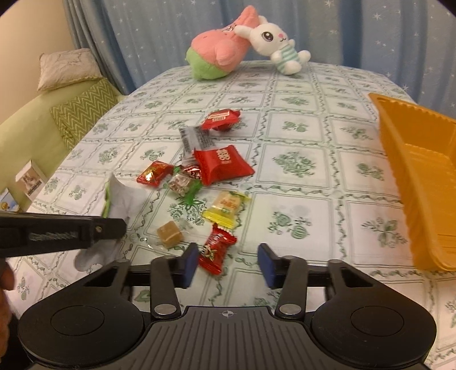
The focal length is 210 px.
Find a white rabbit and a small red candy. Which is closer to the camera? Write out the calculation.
White rabbit: pixel (270, 41), depth ≈ 40.2 cm
Small red candy: pixel (219, 165), depth ≈ 22.4 cm
Depths: 22.4 < 40.2
Closer to the camera: small red candy
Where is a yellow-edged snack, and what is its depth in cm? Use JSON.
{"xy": [227, 206], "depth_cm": 20.5}
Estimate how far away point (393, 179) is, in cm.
20.7
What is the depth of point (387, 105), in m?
0.229
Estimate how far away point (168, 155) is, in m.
0.296
